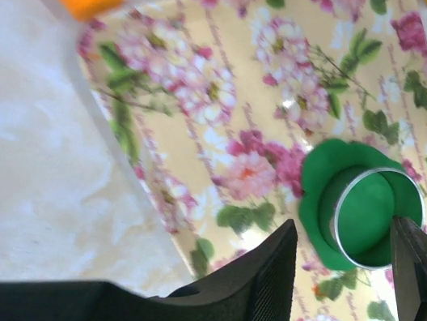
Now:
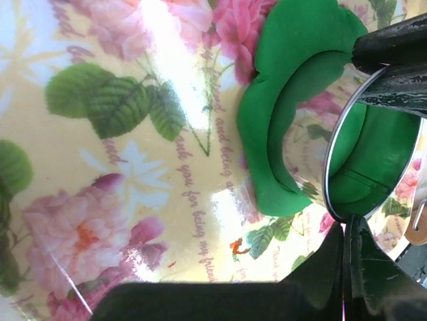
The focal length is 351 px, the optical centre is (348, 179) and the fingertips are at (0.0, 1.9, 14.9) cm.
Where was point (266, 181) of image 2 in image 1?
[324, 248]
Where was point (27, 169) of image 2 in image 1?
[213, 249]
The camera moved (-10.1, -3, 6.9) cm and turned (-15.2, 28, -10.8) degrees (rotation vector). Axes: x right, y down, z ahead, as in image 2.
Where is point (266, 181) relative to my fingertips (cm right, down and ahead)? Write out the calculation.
In image 1: (324, 248)
Lens distortion: small
With the camera's turn undone = (324, 248) rotated by (15.2, -28, 10.8) degrees = (125, 131)
Shift in x = 125 - 266 = -141 px
Pixels from centre = 125 - 348 = -223 px
Depth = (focal length * move right - pixels from centre * move ahead) / shift = (351 * (-10.1) - (-223) * 6.9) / (-141) = (-3545.1 - (-1538.7)) / (-141) = -2006.4 / (-141) = 14.2 cm
Right of the camera = (x - centre x) * depth / focal length = (266 - 348) * 14.2 / 351 = -3.3 cm
Down from the camera = (y - centre y) * depth / focal length = (181 - 179) * 14.2 / 351 = 0.1 cm
From the fingertips = (right, down, depth) - fingertips = (-3.3, 0.1, 14.2) - (0.0, 1.9, 14.9) = (-3.3, -1.8, -0.7) cm
Would the fingertips close on that exact spot? maybe
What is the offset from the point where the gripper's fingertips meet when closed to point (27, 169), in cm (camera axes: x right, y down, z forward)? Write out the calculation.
In image 1: (213, 249)
Lens distortion: small
With the camera's turn undone = (213, 249) rotated by (15.2, -28, 10.8) degrees = (-60, 104)
Shift in x = -60 - 27 = -87 px
Pixels from centre = -60 - 348 = -408 px
Depth = (focal length * move right - pixels from centre * move ahead) / shift = (351 * (-10.1) - (-408) * 6.9) / (-87) = (-3545.1 - (-2815.2)) / (-87) = -729.9 / (-87) = 8.4 cm
Right of the camera = (x - centre x) * depth / focal length = (27 - 348) * 8.4 / 351 = -7.7 cm
Down from the camera = (y - centre y) * depth / focal length = (169 - 179) * 8.4 / 351 = -0.2 cm
From the fingertips = (right, down, depth) - fingertips = (-7.7, -0.2, 8.4) - (0.0, 1.9, 14.9) = (-7.7, -2.1, -6.5) cm
Would the fingertips close on that exact spot? no
